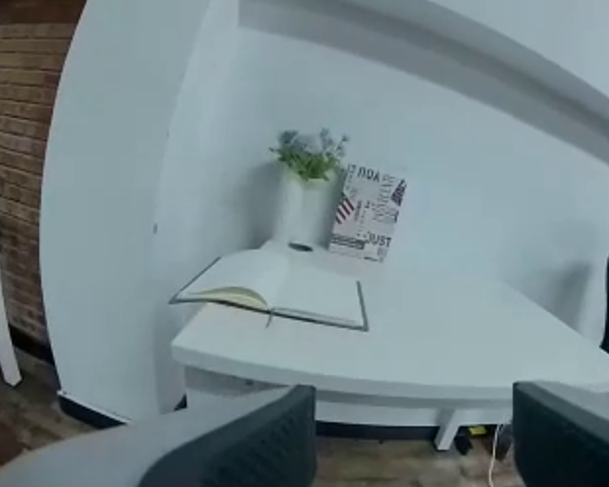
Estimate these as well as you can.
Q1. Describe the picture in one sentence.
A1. A white desk against a white wall holds an open book, a leafy plant in a white pot and an upright item covered in printed lettering, with dark gripper fingers in the foreground.

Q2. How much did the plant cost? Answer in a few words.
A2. Can't tell from the photo

Q3. Find the real distance, not the image one, between the surface at (334, 34) and the notebook at (277, 293). Reply in plain English.
A3. ~75.0 cm

Q4. How much distance separates the camera from the surface at (209, 54)? Reply in plain English.
A4. Its depth is about 73.4 cm.

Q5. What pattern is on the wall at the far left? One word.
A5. Brick

